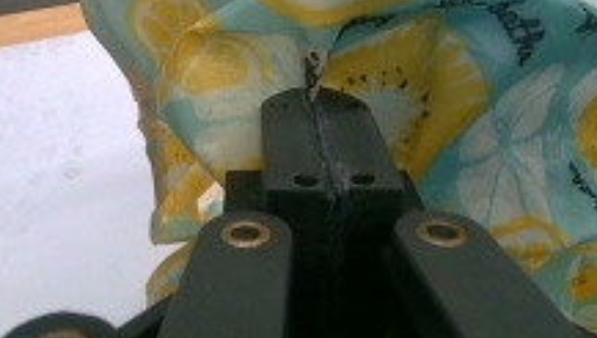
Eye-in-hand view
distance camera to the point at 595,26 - 126 mm
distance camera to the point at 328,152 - 92 mm
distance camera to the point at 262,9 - 103 mm
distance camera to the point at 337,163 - 87 mm
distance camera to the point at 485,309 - 62 mm
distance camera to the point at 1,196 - 366 mm
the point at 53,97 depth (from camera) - 445 mm
